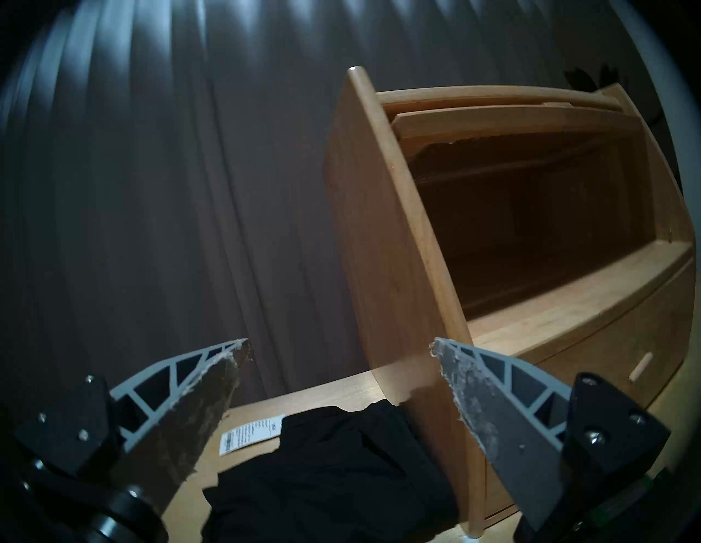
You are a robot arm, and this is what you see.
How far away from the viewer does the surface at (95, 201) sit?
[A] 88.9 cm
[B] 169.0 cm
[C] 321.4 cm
A
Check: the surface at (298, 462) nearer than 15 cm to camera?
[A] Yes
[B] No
B
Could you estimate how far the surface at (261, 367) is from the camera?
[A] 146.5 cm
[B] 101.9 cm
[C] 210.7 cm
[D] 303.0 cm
B
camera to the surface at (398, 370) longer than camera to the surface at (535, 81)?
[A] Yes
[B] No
B
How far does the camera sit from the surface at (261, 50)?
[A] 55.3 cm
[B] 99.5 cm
B
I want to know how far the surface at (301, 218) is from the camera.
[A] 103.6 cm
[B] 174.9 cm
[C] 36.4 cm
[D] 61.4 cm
A
